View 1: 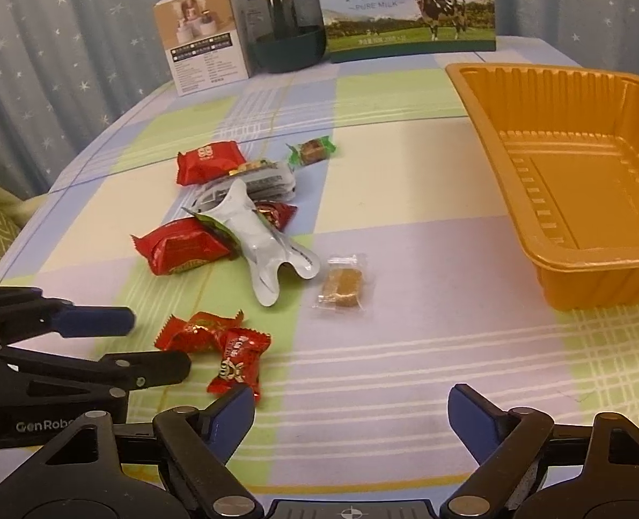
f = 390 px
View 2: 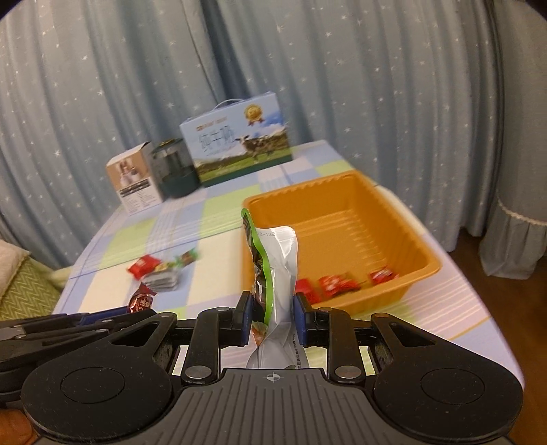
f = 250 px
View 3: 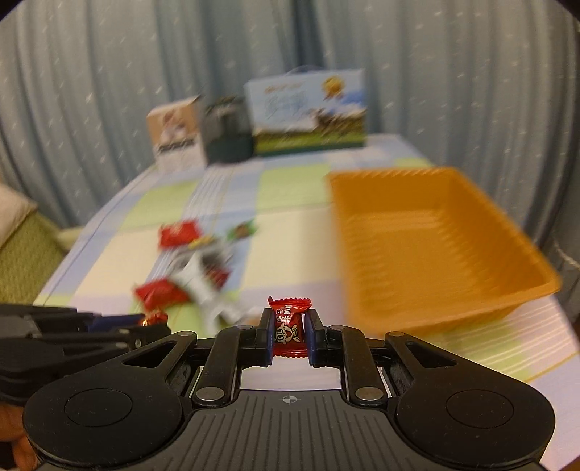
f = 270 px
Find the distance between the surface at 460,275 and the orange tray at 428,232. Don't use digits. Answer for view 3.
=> Nine centimetres
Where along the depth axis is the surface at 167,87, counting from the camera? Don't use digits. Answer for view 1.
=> Seventy-four centimetres
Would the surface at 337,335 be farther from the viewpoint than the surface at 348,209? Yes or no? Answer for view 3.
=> No
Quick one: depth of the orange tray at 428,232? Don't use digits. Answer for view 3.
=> Thirty-five centimetres
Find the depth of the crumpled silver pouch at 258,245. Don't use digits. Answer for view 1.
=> Twenty-five centimetres
